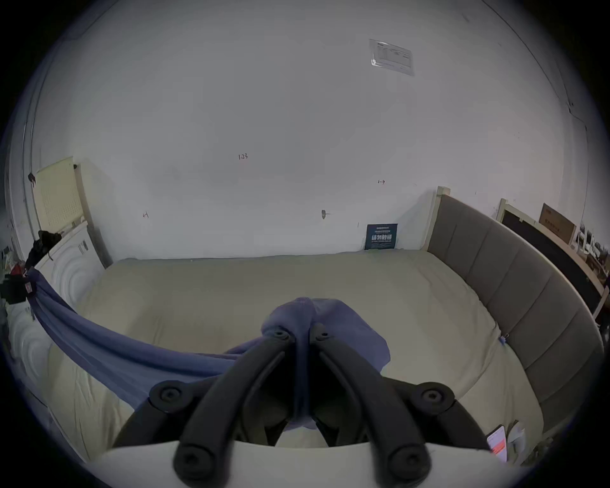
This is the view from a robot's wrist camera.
**Question:** The spot at <438, 159> closer than the spot at <380, 108>? True or false?
**Answer:** False

**Question:** The spot at <181, 348> to the spot at <380, 108>, how far? Tell me briefly.
**Answer:** Straight line: 1.13 metres.

**Question:** What's the camera's distance to the spot at <211, 268>? Tell me briefly.
**Answer:** Around 0.77 metres.

**Question:** Looking at this photo, what's the depth of the spot at <181, 348>? Tell me briefly.
**Answer:** Somewhere near 0.40 metres.

